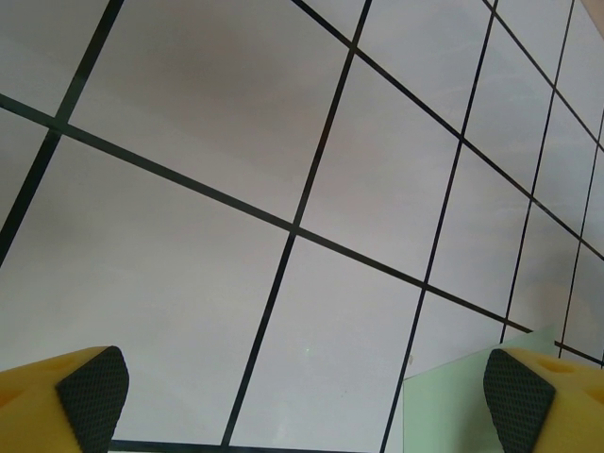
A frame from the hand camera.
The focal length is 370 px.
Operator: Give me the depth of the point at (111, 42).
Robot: 0.131 metres
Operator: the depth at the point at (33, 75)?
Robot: 0.119 metres
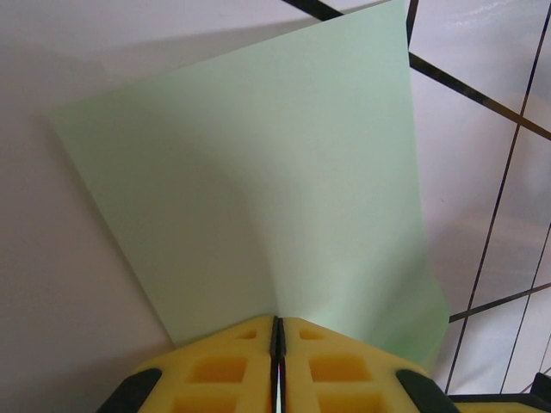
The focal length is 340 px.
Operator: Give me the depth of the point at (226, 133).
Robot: 0.073 metres
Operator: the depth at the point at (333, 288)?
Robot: 0.106 metres
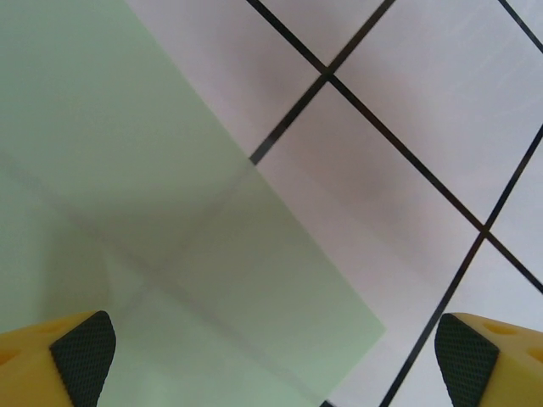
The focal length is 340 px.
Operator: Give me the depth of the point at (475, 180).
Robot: 0.151 metres
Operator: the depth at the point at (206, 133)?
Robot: 0.117 metres
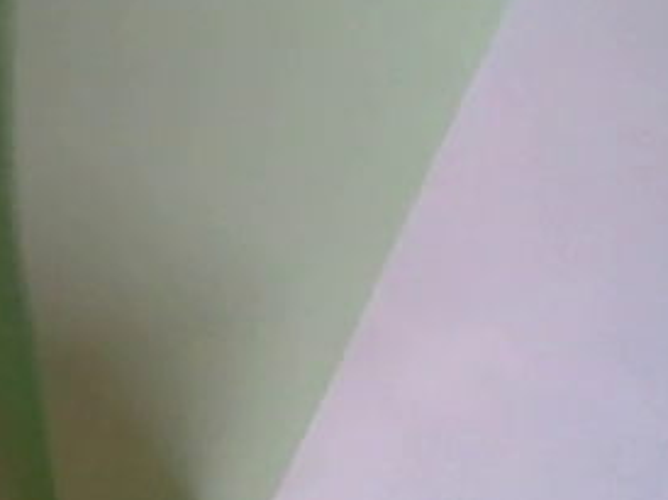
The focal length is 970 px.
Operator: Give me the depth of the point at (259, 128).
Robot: 0.091 metres
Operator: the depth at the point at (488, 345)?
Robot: 0.128 metres
